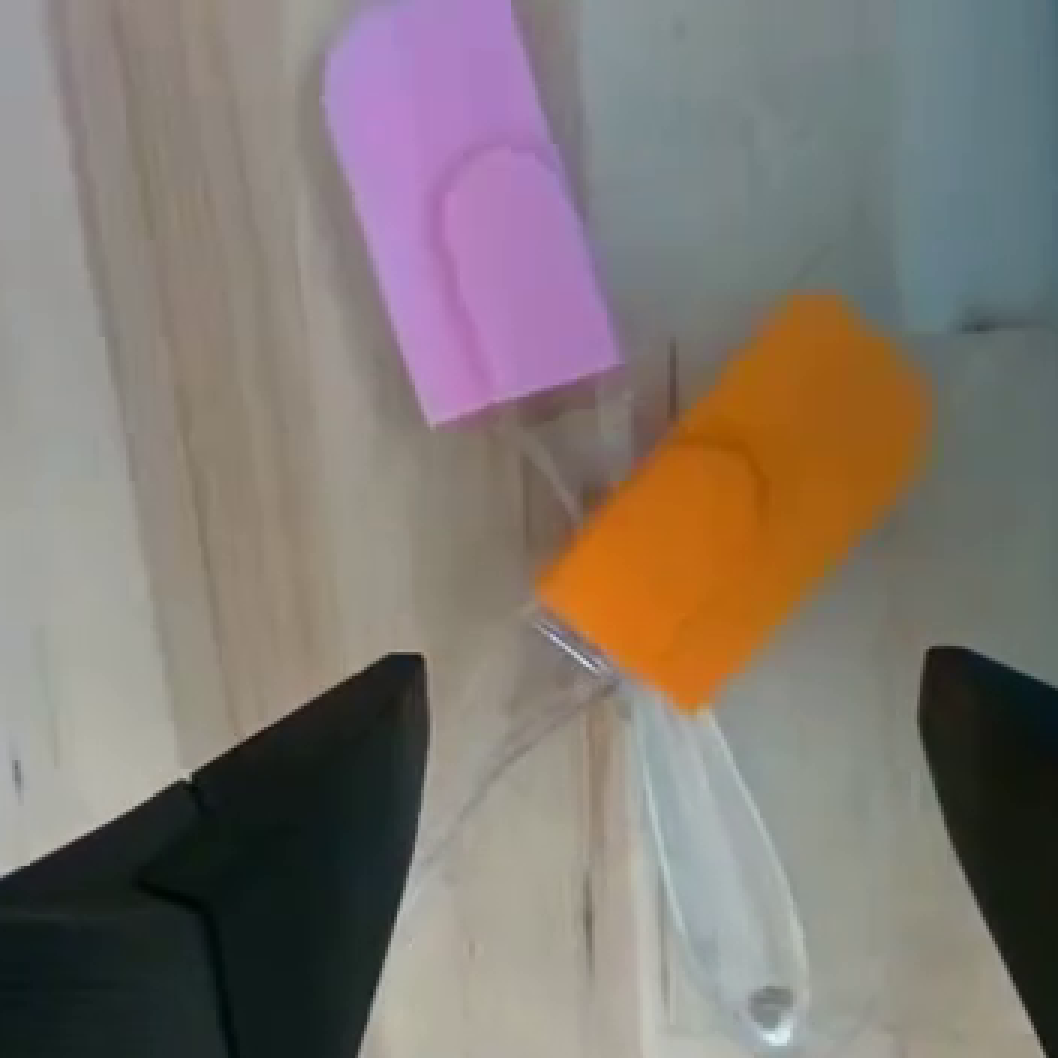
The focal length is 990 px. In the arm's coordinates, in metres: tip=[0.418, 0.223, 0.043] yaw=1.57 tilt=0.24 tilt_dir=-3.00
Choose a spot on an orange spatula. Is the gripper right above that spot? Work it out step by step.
Orange spatula: pixel (734, 542)
Where the gripper would land: (686, 637)
Offset right in the picture ~ 0.007 m
Offset up in the picture ~ 0.014 m
Picture right, in the arm's axes = (cos(yaw), sin(yaw)) = (cos(1.57), sin(1.57)) = (0.001, 1.000)
Picture up, in the arm's axes = (-sin(yaw), cos(yaw)) = (-1.000, 0.001)
Move = offset right * picture right + offset up * picture up = 0.007 * (0.001, 1.000) + 0.014 * (-1.000, 0.001) = (-0.014, 0.007) m
New position = tip + move = (0.418, 0.223) + (-0.014, 0.007) = (0.404, 0.230) m
Length of the move = sqrt((-0.014)**2 + 0.007**2) = 0.016 m
Lined up (within 0.02 m)? 0.016 < 0.02, so yes
